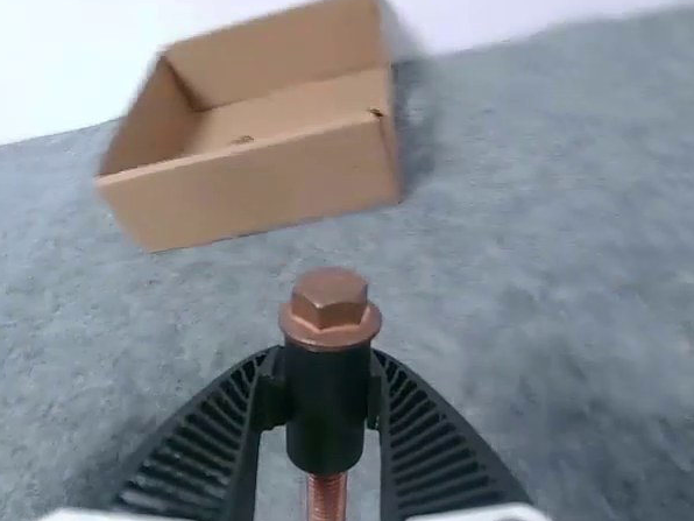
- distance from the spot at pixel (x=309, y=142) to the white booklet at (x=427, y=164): Not found.
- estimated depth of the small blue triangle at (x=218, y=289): Not in view.
- can see the box: 1.
